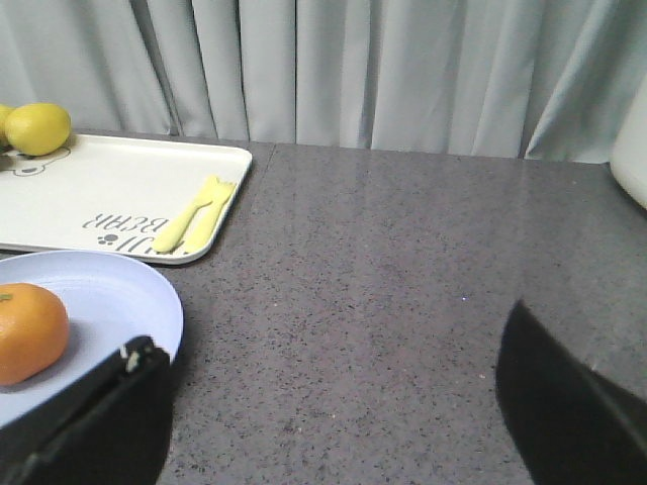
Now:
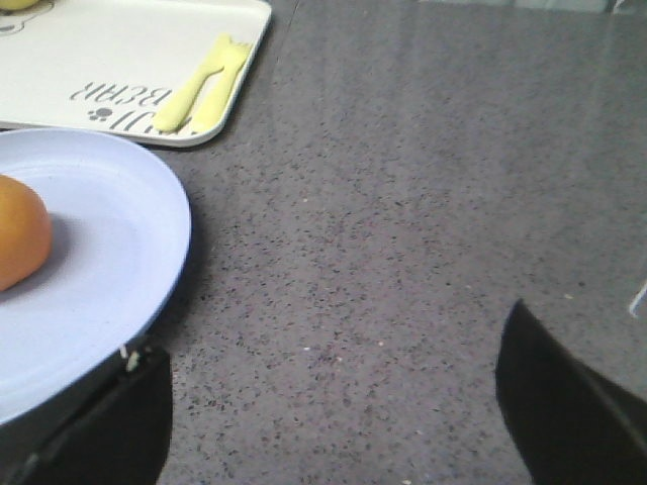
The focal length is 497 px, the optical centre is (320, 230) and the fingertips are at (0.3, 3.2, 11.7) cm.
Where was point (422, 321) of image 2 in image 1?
[367, 398]
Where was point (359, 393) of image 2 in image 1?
[315, 455]
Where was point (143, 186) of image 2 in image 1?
[143, 294]
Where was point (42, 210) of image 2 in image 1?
[65, 313]
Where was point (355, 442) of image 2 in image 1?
out of view
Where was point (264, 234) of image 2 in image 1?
[241, 332]
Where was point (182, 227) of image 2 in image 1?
[175, 325]
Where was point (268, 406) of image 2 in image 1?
[240, 468]
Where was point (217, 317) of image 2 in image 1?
[200, 399]
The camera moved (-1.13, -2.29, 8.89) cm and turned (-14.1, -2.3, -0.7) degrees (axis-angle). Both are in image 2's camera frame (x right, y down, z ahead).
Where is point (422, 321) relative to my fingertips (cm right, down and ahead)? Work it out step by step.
Same point in image 1: (367, 398)
Lens distortion: small
Corrected for the turn = (367, 398) rotated by (14.1, 2.3, 0.7) degrees = (383, 271)
Disparity in y = 271 - 321 = -50 px
Pixels from centre = 271 - 230 = 41 px
Depth = (focal length * move down - pixels from centre * move ahead) / disparity = (497 * (-2.29) - 41 * 8.89) / (-50) = (-1138.13 - 364.49) / (-50) = -1502.62 / (-50) = 30.1 cm
Right of the camera = (x - centre x) * depth / focal length = (422 - 320) * 30.1 / 497 = 6.2 cm
Down from the camera = (y - centre y) * depth / focal length = (321 - 230) * 30.1 / 497 = 5.5 cm
Offset = (right, down, depth) - fingertips = (6.2, 5.5, 30.1) - (0.3, 3.2, 11.7) = (5.9, 2.3, 18.4) cm
Is that point where the fingertips would close? no
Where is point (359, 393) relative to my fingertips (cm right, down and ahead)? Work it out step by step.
Same point in image 1: (315, 455)
Lens distortion: small
Corrected for the turn = (315, 455) rotated by (14.1, 2.3, 0.7) degrees = (333, 320)
Disparity in y = 320 - 393 = -73 px
Pixels from centre = 320 - 230 = 90 px
Depth = (focal length * move down - pixels from centre * move ahead) / disparity = (497 * (-2.29) - 90 * 8.89) / (-73) = (-1138.13 - 800.1) / (-73) = -1938.23 / (-73) = 26.6 cm
Right of the camera = (x - centre x) * depth / focal length = (359 - 320) * 26.6 / 497 = 2.1 cm
Down from the camera = (y - centre y) * depth / focal length = (393 - 230) * 26.6 / 497 = 8.7 cm
Offset = (right, down, depth) - fingertips = (2.1, 8.7, 26.6) - (0.3, 3.2, 11.7) = (1.8, 5.5, 14.9) cm
Is that point where the fingertips would close? no
